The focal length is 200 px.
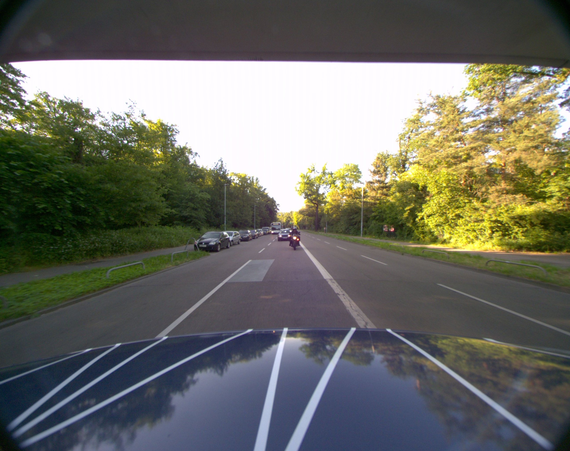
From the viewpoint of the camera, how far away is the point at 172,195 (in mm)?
26599

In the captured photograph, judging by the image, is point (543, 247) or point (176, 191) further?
point (176, 191)

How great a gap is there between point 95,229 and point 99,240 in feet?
8.60

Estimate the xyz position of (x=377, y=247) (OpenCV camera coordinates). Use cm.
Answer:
(773, 171, 1699)

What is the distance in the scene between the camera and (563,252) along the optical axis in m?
11.2

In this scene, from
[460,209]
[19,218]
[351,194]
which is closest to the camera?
[19,218]

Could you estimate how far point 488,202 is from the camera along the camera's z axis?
14.4 meters

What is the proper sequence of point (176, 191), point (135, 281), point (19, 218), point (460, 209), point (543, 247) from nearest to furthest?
1. point (135, 281)
2. point (19, 218)
3. point (543, 247)
4. point (460, 209)
5. point (176, 191)

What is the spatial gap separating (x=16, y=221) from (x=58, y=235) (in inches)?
64.8

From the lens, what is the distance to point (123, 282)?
6.24m

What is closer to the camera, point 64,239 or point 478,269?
point 478,269

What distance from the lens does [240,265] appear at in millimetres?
9149

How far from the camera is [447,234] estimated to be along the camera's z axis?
16174mm

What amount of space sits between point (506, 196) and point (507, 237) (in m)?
3.75

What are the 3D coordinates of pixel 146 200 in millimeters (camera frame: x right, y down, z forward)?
(-7775, -1499, 11109)

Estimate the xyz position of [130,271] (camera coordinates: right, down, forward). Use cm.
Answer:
(-624, 176, 802)

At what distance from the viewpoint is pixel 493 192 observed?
14.0m

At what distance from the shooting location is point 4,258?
6.81 metres

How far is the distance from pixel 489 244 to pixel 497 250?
1.79 feet

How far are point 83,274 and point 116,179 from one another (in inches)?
219

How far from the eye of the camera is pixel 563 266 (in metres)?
8.59

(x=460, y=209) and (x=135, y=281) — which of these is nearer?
(x=135, y=281)

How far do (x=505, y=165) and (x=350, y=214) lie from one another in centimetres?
2307
